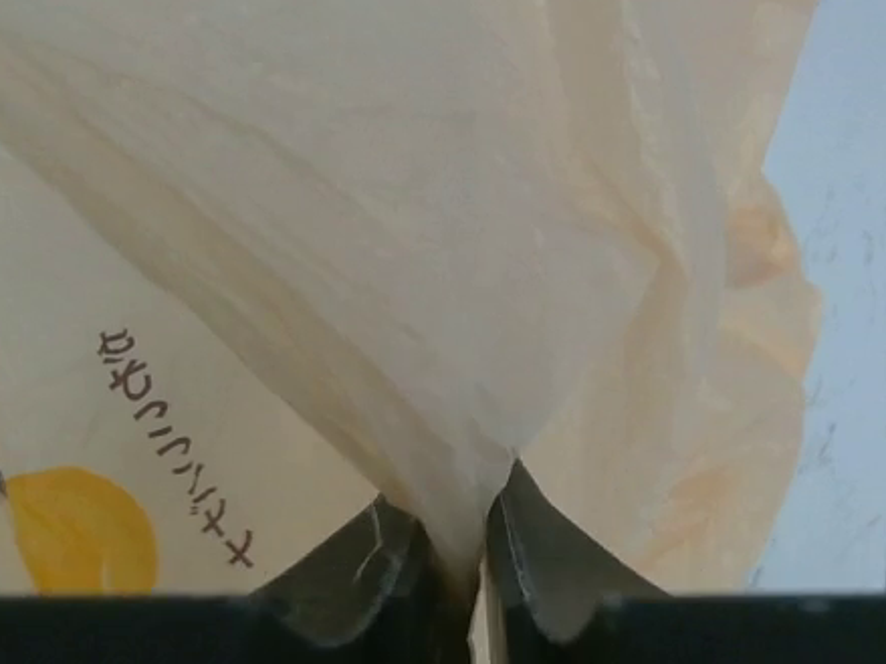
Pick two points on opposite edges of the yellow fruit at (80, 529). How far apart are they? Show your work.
True size ≈ 3.2 cm
Edges: (17, 529), (152, 529)
Size in pixels = 152 − 17 = 135 px
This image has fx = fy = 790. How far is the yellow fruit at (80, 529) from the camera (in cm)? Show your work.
Depth = focal length × true size ÷ size in pixels = 790 × 3.2 ÷ 135 = 18.7 cm
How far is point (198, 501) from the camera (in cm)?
22.0
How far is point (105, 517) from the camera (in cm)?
20.4
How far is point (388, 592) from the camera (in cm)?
7.7
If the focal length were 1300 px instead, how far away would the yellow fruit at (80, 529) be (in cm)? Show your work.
Depth = focal length × true size ÷ size in pixels = 1300 × 3.2 ÷ 135 = 30.8 cm
